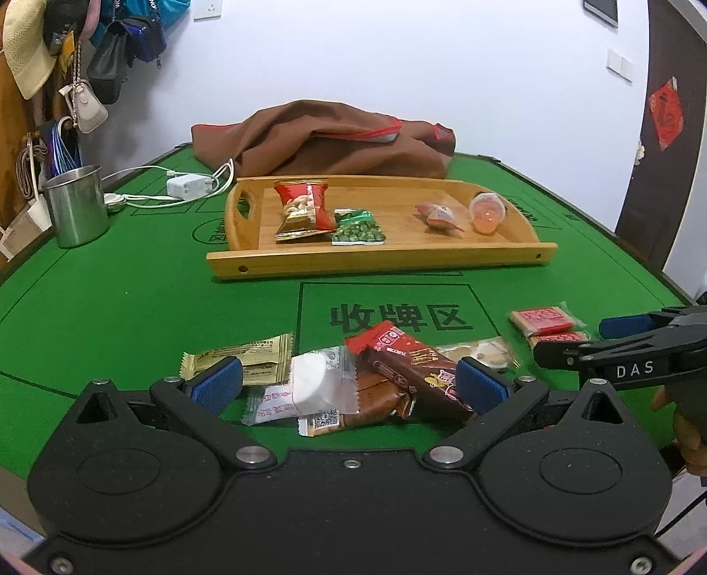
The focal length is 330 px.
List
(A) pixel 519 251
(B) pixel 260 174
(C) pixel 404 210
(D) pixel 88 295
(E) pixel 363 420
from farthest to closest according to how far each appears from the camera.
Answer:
(B) pixel 260 174
(C) pixel 404 210
(A) pixel 519 251
(D) pixel 88 295
(E) pixel 363 420

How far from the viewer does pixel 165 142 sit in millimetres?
858

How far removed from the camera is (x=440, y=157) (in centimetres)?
51.5

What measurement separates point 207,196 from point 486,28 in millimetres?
950

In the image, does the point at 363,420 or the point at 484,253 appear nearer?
the point at 363,420

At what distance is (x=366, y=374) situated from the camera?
0.578 ft

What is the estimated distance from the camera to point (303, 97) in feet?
2.767

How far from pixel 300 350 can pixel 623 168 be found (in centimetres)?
151.4

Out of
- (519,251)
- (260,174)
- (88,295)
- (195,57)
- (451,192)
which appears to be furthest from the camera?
(195,57)

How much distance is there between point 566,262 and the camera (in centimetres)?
36.9

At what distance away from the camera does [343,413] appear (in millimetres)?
158

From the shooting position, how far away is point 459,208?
1.527ft

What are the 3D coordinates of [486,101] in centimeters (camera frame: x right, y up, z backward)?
(42.6, 55.9, -87.1)

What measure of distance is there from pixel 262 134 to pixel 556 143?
1025mm

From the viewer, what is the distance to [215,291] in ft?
0.877

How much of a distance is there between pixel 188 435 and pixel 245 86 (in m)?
0.985

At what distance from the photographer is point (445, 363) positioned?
16.6 cm

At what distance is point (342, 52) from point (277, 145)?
55.3 cm

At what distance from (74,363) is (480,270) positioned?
0.381 meters

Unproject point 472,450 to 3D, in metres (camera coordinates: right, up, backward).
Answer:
(0.026, -0.037, -0.061)

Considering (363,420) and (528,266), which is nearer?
(363,420)

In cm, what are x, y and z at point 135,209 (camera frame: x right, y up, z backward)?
(-33.2, 10.7, -42.0)

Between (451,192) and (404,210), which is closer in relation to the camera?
(404,210)
